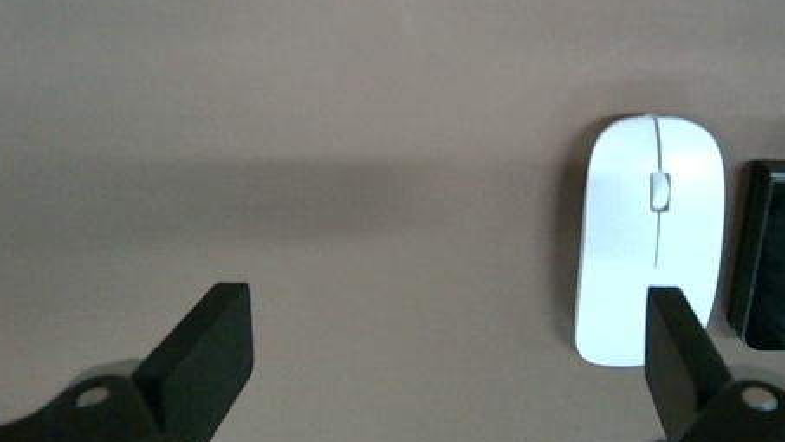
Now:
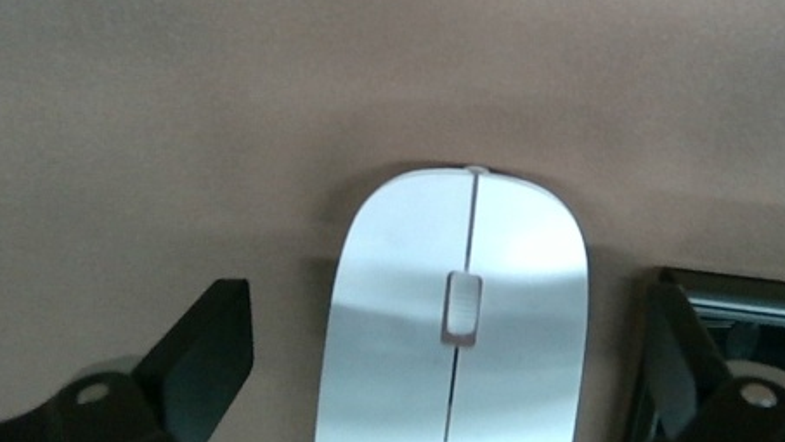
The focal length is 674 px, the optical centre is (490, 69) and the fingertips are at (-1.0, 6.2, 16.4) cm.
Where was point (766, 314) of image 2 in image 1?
out of view
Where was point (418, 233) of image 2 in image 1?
[631, 154]
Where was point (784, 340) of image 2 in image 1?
out of view
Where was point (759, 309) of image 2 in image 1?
out of view
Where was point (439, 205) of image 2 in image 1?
[639, 137]
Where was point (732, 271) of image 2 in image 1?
out of view
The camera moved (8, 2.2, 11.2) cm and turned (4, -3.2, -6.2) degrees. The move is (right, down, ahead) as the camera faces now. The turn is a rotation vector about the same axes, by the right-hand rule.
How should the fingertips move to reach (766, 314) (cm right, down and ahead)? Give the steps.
In image 1: out of view, so can't triangulate
Depth by eye ~ 15.4 cm
Right of the camera = (x - centre x) * depth / focal length = (766 - 490) * 15.4 / 674 = 6.3 cm
Down from the camera = (y - centre y) * depth / focal length = (314 - 69) * 15.4 / 674 = 5.6 cm
Offset = (right, down, depth) - fingertips = (6.3, 5.6, 15.4) - (-1.0, 6.2, 16.4) = (7.3, -0.6, -1.0) cm
Between the fingers? no
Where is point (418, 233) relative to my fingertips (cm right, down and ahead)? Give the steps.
In image 1: (631, 154)
Lens distortion: small
Corrected for the turn = (631, 154) rotated by (-4, 3.2, 6.2) degrees = (660, 221)
Parallax in x = 660 - 418 = 242 px
Pixels from centre = 660 - 490 = 170 px
Depth = (focal length * move right - pixels from centre * move ahead) / parallax = (674 * 8 - 170 * 11.2) / 242 = (5392 - 1904) / 242 = 3488 / 242 = 14.4 cm
Right of the camera = (x - centre x) * depth / focal length = (418 - 490) * 14.4 / 674 = -1.5 cm
Down from the camera = (y - centre y) * depth / focal length = (233 - 69) * 14.4 / 674 = 3.5 cm
Offset = (right, down, depth) - fingertips = (-1.5, 3.5, 14.4) - (-1.0, 6.2, 16.4) = (-0.5, -2.7, -2.0) cm
Between the fingers? no
